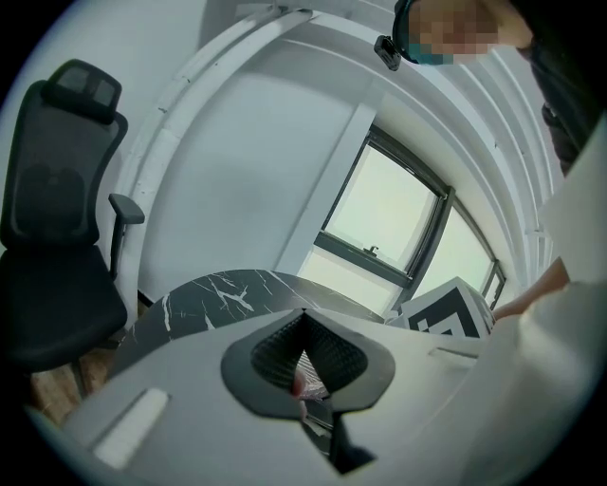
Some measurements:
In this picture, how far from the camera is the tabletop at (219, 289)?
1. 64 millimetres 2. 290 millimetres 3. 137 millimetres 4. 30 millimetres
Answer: 2. 290 millimetres
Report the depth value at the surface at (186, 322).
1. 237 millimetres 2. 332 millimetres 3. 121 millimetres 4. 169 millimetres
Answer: 4. 169 millimetres
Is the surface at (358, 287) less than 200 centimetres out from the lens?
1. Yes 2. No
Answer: 1. Yes
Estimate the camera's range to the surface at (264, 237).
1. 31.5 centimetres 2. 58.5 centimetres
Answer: 2. 58.5 centimetres
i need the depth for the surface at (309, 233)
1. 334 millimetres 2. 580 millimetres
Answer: 2. 580 millimetres
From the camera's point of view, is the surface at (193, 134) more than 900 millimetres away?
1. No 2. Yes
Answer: 1. No
